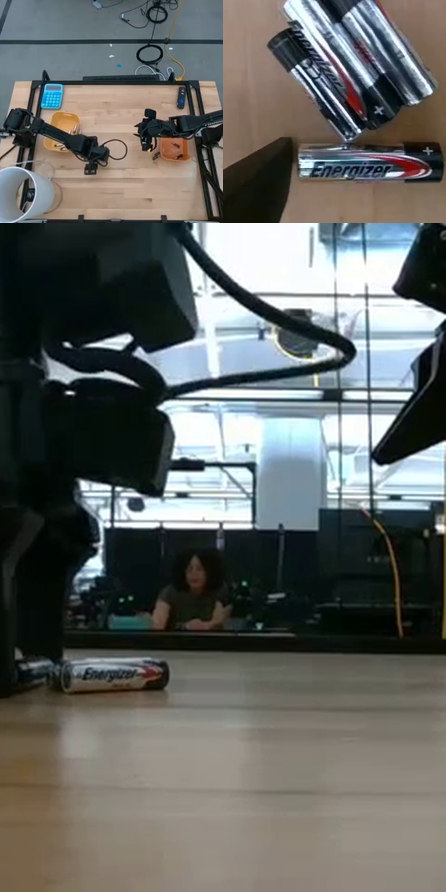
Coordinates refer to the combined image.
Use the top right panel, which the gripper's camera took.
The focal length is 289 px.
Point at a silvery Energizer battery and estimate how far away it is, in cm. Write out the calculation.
Location: (368, 171)
Edge pixels: (298, 162), (442, 162)
Apparent size = 442 - 298 = 144 px
Physical size ≈ 4.7 cm
Distance = focal length · physical size / apparent size = 289 · 4.7 / 144 = 9.4 cm
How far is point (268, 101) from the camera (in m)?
0.098
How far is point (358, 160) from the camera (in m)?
0.094
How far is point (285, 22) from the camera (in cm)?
9.3
